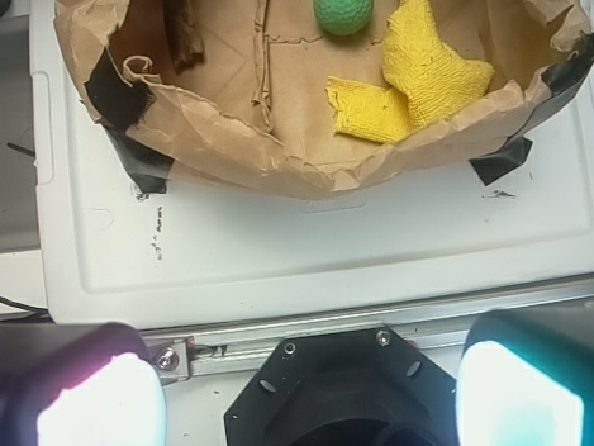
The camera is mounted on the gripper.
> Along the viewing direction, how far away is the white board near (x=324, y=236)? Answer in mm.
286 mm
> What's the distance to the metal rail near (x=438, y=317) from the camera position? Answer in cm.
28.0 cm
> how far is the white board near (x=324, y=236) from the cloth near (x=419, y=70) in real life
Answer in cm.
12.1 cm
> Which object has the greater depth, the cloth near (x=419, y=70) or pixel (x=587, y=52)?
The cloth near (x=419, y=70)
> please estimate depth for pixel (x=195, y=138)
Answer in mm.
164 mm
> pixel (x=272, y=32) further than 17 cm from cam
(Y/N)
Y
